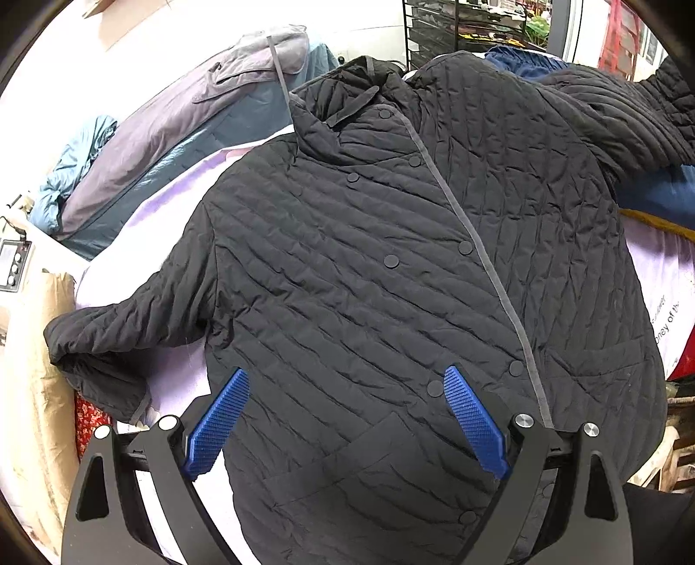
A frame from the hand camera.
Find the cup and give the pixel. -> I can't tell, because I don't see any cup.
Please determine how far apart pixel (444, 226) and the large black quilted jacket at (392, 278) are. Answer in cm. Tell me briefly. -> About 6.8 cm.
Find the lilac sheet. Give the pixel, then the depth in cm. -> (173, 204), 36.8 cm
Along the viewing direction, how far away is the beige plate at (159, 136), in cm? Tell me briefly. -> I can't see the beige plate here.
